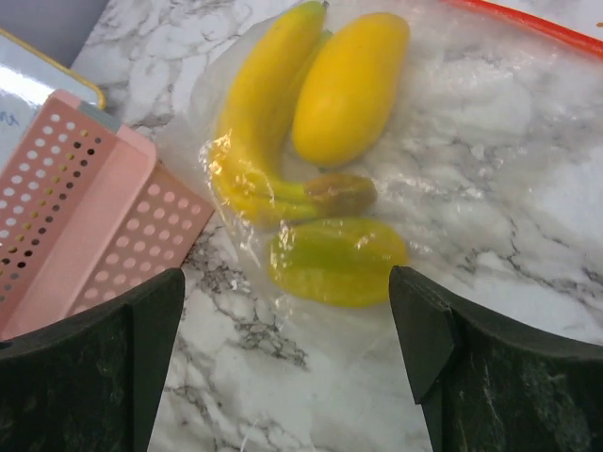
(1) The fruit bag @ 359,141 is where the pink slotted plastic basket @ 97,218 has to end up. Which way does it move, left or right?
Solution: right
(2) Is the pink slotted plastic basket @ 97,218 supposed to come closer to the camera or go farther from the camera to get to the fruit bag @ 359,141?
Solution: closer
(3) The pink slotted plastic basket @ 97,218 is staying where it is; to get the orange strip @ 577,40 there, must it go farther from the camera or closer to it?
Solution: farther
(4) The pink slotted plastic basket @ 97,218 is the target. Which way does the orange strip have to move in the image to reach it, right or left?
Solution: left
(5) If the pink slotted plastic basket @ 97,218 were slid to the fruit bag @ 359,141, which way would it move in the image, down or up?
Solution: up
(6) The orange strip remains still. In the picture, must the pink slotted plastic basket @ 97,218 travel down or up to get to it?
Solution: up
